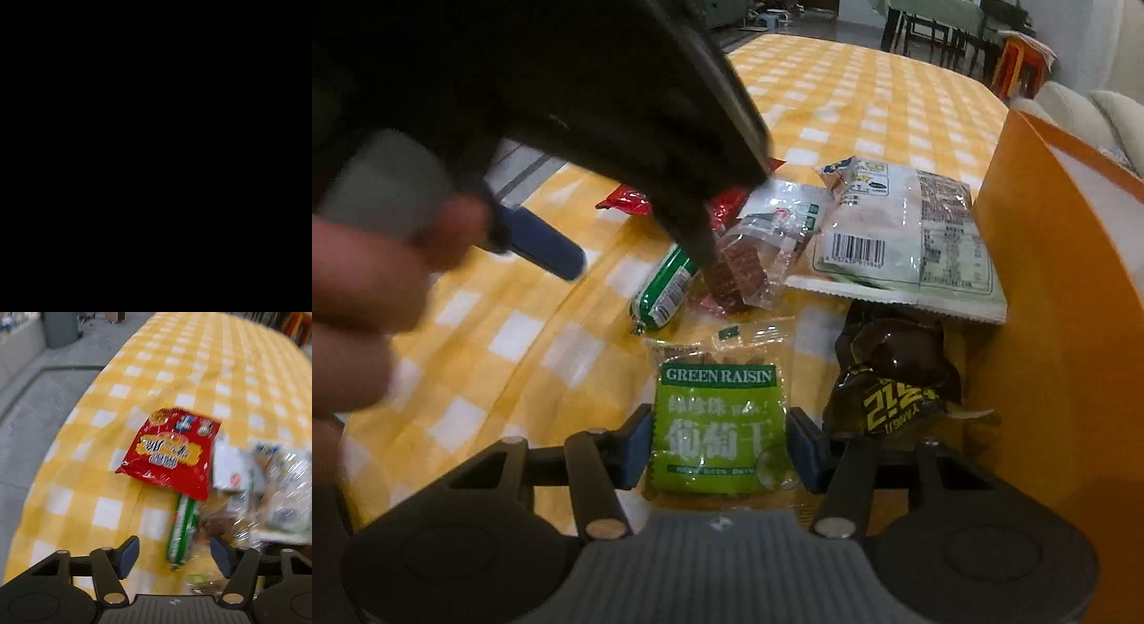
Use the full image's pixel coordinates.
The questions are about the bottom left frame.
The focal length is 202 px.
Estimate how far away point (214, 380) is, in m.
0.317
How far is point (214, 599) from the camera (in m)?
0.060
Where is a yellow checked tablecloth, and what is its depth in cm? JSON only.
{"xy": [108, 511], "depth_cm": 19.2}
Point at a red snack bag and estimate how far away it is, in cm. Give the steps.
Position in the image: (171, 455)
Endpoints: (135, 436), (210, 462)
Size in the image = sqrt((210 - 135)**2 + (462 - 436)**2) = 79 px
Actual size ~ 8.2 cm
Depth = focal length * actual size / size in the image = 202 * 8.2 / 79 = 21.0 cm
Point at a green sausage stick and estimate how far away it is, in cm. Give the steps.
Position in the image: (183, 527)
Endpoints: (174, 570), (191, 498)
Size in the image = sqrt((191 - 174)**2 + (570 - 498)**2) = 74 px
Actual size ~ 6.9 cm
Depth = focal length * actual size / size in the image = 202 * 6.9 / 74 = 18.8 cm
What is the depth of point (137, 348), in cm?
33.9
